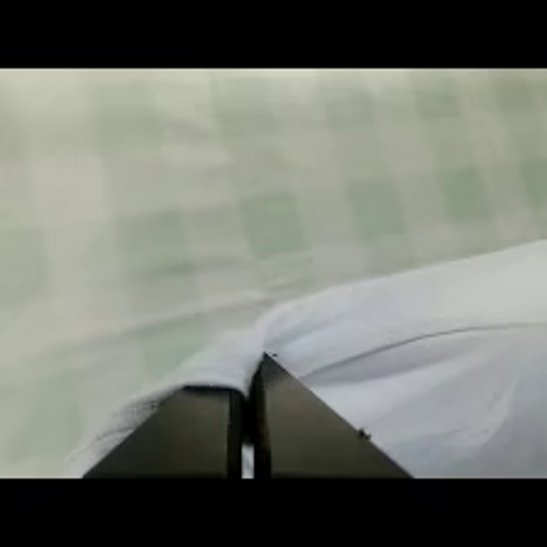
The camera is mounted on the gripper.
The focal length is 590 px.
Input: I'd like the distance from the camera to the spot at (147, 96). Report lengths in millimeters. Number only.
Output: 357
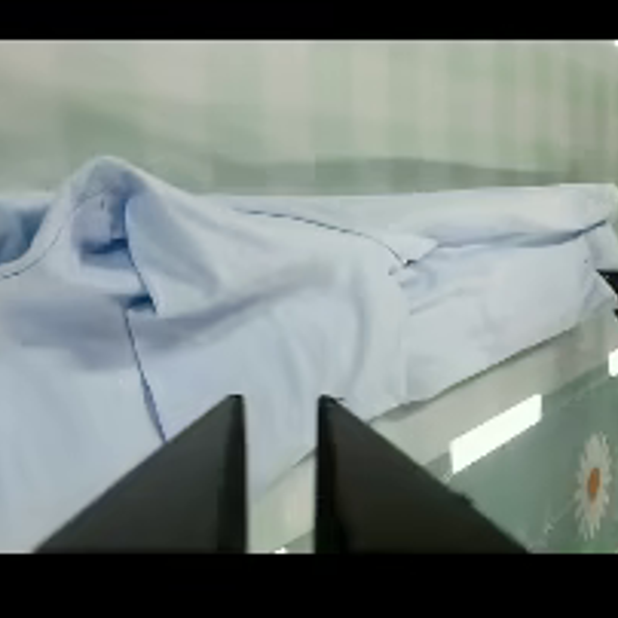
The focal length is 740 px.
Input: I'd like the distance from the camera to the spot at (203, 325). Report lengths in millimeters. Number only.
Output: 347
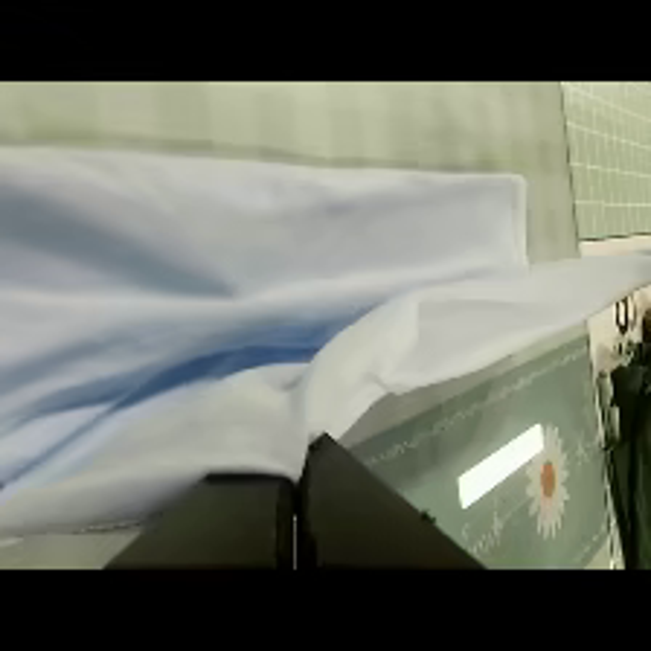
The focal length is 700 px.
Input: I'd like the distance from the camera to the spot at (498, 379). Report lengths in millimeters. Number only.
Output: 674
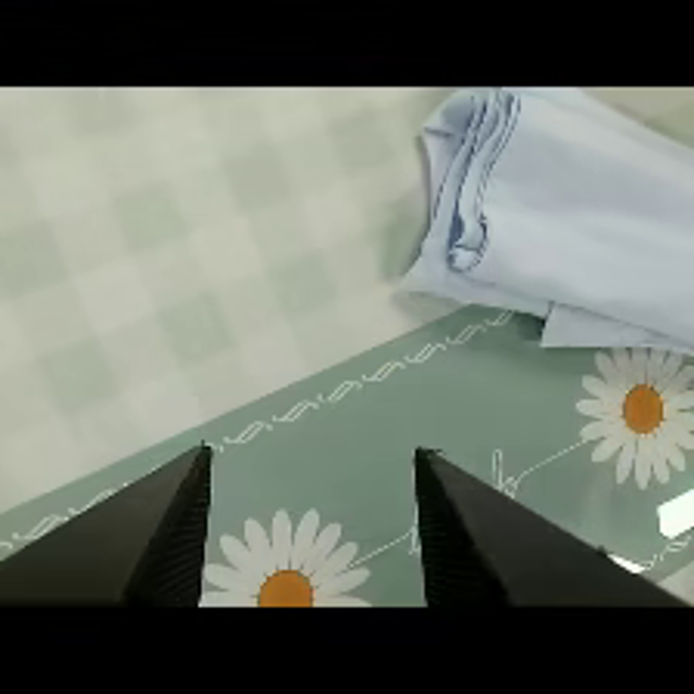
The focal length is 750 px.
Input: I'd like the distance from the camera to the spot at (649, 181). Report lengths in millimeters. Number only.
Output: 518
